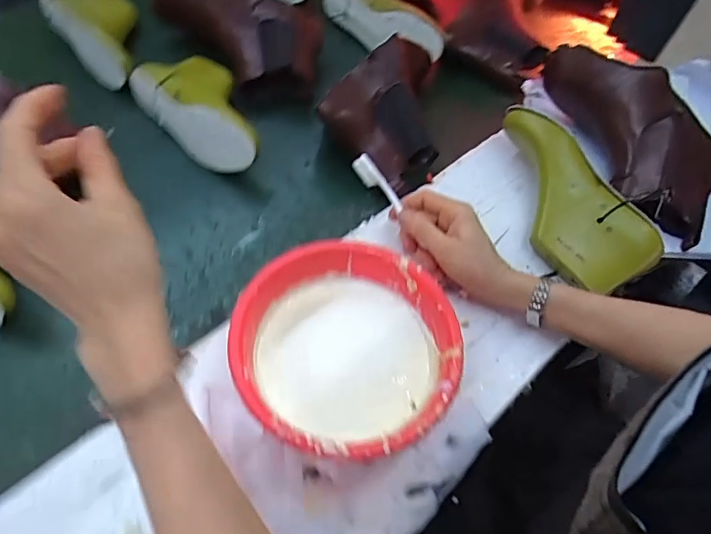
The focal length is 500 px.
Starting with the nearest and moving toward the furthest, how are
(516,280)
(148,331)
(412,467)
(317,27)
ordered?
(148,331), (412,467), (516,280), (317,27)

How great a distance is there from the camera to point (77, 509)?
15.53 inches

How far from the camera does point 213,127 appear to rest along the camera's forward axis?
1.949 feet

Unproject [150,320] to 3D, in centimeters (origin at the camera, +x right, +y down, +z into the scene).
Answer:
(-11.9, 3.1, 28.8)

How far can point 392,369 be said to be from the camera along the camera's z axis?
45.9 cm

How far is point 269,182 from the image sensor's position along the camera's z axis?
2.053 feet

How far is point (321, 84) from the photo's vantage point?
0.759 metres

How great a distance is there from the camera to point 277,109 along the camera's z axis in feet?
2.369

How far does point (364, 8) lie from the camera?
81.8cm

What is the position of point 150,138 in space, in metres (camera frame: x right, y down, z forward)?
(-0.274, -0.172, 0.665)

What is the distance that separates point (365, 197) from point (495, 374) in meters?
0.273

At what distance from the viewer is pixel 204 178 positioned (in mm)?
632

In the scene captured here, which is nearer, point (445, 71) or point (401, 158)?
point (401, 158)

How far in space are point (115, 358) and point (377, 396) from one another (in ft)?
0.791

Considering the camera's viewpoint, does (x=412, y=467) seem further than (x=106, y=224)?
Yes

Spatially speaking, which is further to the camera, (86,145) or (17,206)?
(86,145)

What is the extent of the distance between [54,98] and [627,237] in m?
0.531

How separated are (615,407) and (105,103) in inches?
36.77

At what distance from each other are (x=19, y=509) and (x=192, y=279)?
0.263m

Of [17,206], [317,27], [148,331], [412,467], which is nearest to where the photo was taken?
[17,206]

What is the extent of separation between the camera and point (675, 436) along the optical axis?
231 millimetres

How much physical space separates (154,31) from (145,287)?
0.696 m

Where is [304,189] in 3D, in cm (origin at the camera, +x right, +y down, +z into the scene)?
(-6.6, -10.0, 64.1)
